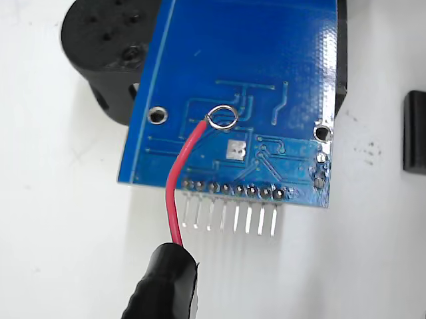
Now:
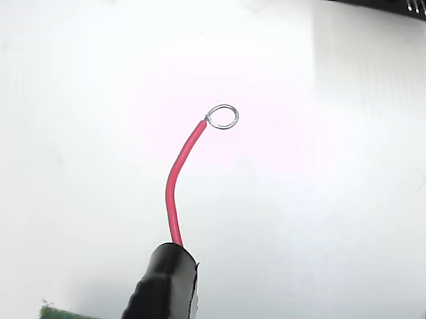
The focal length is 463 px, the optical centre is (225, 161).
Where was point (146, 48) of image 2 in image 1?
out of view
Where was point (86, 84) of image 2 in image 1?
out of view
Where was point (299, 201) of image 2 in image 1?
out of view
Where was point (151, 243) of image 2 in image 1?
out of view
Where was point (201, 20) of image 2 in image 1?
[29, 170]
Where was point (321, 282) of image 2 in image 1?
out of view
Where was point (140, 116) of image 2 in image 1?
out of view
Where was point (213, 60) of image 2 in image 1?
[36, 225]
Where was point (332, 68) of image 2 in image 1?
[150, 237]
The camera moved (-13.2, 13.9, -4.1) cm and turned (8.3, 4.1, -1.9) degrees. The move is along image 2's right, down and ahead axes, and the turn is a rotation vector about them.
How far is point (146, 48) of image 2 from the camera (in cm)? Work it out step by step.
Match in image 1: out of view, so can't triangulate
Depth ≈ 29.4 cm
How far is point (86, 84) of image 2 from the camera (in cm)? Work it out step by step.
Match in image 1: out of view, so can't triangulate
Depth ≈ 28.2 cm
